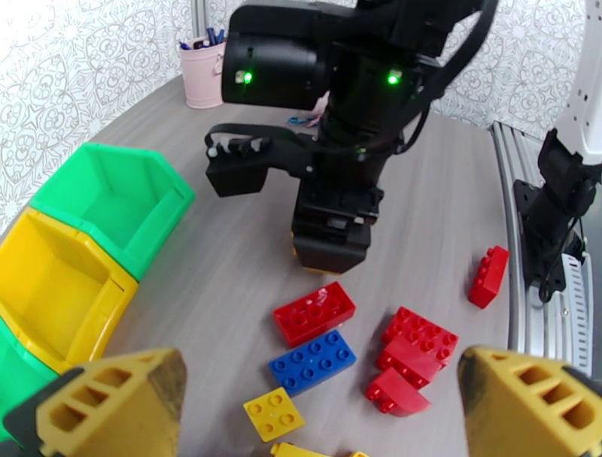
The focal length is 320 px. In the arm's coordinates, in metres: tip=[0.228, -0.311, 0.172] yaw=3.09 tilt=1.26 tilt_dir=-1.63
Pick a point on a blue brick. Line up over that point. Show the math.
Blue brick: pixel (316, 361)
Going straight down, the gripper lands at: (307, 425)
Offset right in the picture ≈ 0.006 m
Offset up in the picture ≈ 0.051 m
Picture right, in the arm's axes = (cos(yaw), sin(yaw)) = (cos(3.09), sin(3.09)) = (-0.999, 0.052)
Picture up, in the arm's axes = (-sin(yaw), cos(yaw)) = (-0.052, -0.999)
Move = offset right * picture right + offset up * picture up = 0.006 * (-0.999, 0.052) + 0.051 * (-0.052, -0.999) = (-0.009, -0.051) m
New position = tip + move = (0.228, -0.311) + (-0.009, -0.051) = (0.219, -0.362) m
Length of the move = sqrt((-0.009)^2 + (-0.051)^2) = 0.052 m
Lined up before moving (within 0.02 m)? 0.052 >= 0.02, so no
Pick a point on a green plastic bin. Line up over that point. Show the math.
Green plastic bin: pixel (122, 195)
Going straight down, the gripper lands at: (307, 425)
Offset right in the picture ≈ -0.249 m
Offset up in the picture ≈ 0.241 m
Picture right, in the arm's axes = (cos(yaw), sin(yaw)) = (cos(3.09), sin(3.09)) = (-0.999, 0.052)
Picture up, in the arm's axes = (-sin(yaw), cos(yaw)) = (-0.052, -0.999)
Move = offset right * picture right + offset up * picture up = -0.249 * (-0.999, 0.052) + 0.241 * (-0.052, -0.999) = (0.236, -0.254) m
New position = tip + move = (0.228, -0.311) + (0.236, -0.254) = (0.464, -0.565) m
Length of the move = sqrt(0.236^2 + (-0.254)^2) = 0.347 m
Lined up before moving (within 0.02 m)? 0.347 >= 0.02, so no
